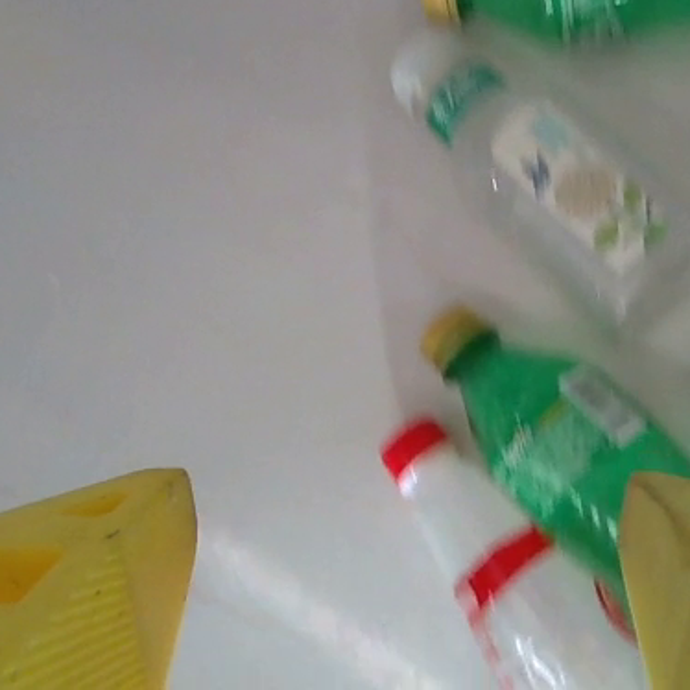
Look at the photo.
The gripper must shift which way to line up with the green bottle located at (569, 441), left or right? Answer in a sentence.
That's right.

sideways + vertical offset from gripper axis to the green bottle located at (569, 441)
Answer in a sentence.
The in-plane displacement from the gripper axis to the green bottle located at (569, 441) amounts to 2.3 in to the right and 4.1 in down.

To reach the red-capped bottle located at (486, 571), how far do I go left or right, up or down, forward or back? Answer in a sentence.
That's 1.2 in to the right, 6.1 in down and 4.6 in forward.

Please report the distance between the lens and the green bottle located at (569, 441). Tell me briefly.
Estimated at 10.1 in.

